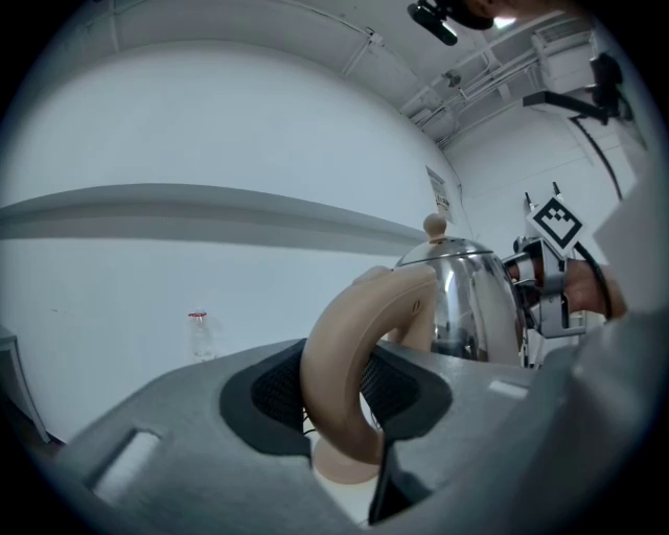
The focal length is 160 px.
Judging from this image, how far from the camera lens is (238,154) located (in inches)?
17.00

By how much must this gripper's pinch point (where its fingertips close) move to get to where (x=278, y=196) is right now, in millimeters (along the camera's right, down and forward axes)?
(-204, -293, 397)

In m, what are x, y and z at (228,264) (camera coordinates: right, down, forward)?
(-0.396, -0.003, 0.523)

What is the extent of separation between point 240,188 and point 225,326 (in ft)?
1.591

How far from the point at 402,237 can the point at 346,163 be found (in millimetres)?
630

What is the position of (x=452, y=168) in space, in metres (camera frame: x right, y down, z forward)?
(1.559, -1.294, 1.620)

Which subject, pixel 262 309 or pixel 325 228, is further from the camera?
pixel 325 228

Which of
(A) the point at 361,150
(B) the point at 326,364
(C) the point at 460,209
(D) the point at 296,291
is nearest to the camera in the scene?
(B) the point at 326,364

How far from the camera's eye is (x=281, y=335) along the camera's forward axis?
588 millimetres

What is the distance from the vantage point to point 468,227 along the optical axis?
5.142ft

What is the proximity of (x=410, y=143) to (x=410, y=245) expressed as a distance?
93.5cm

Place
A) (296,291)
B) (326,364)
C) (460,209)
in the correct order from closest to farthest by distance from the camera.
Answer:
(326,364)
(296,291)
(460,209)

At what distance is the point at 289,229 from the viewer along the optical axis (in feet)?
2.157

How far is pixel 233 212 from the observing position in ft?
1.797

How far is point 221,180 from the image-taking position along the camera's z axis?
1.310 ft

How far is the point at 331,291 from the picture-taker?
72.3 centimetres

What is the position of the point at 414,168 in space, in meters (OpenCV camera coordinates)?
(0.612, -0.748, 1.029)

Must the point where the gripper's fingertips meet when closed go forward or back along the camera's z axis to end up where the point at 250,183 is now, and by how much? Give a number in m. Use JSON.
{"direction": "forward", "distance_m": 0.337}

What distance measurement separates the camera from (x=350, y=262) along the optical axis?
0.795 m

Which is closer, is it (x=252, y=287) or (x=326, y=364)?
(x=326, y=364)

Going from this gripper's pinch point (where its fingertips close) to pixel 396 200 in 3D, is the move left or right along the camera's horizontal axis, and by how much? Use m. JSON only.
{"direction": "right", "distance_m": 0.340}

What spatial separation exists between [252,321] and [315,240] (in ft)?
1.412

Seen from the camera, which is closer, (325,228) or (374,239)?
(325,228)

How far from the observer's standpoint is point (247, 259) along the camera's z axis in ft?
1.838

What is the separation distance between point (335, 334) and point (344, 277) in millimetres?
684

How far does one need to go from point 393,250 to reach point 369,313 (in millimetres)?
963

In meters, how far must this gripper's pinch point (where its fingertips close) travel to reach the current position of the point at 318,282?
0.591
